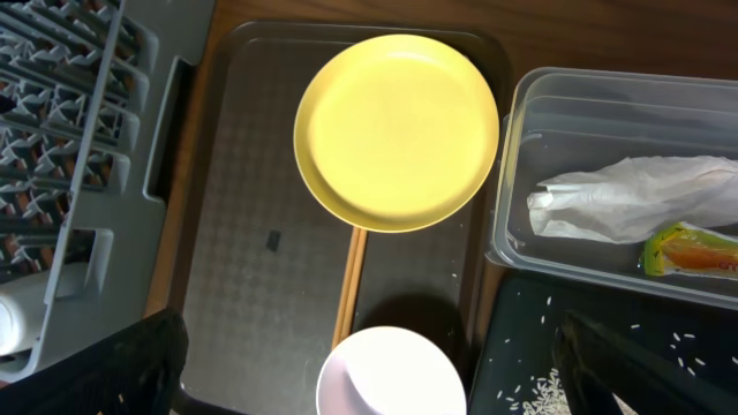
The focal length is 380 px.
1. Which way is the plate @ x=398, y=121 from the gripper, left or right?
The plate @ x=398, y=121? right.
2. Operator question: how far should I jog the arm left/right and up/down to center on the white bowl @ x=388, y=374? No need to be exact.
19 millimeters right and 208 millimeters down, roughly.
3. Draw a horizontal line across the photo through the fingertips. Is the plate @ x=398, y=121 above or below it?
In the photo, the plate @ x=398, y=121 is above the fingertips.
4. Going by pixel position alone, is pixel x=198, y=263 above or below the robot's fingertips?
In the image, pixel x=198, y=263 is above the robot's fingertips.
